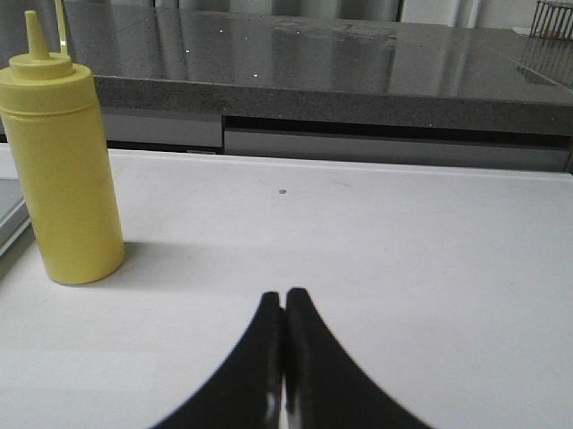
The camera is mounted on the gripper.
(1) Gripper needs to face the bottle at (50, 112). What's the shift across and up/down? Reply in plain English.
Solution: Move 6.1 inches left and 1.0 inches up.
(2) How far ahead of the fingertips is the bottle at (50, 112), measured along the gripper's pointing direction? Reply in plain English.
Solution: 7.5 inches forward.
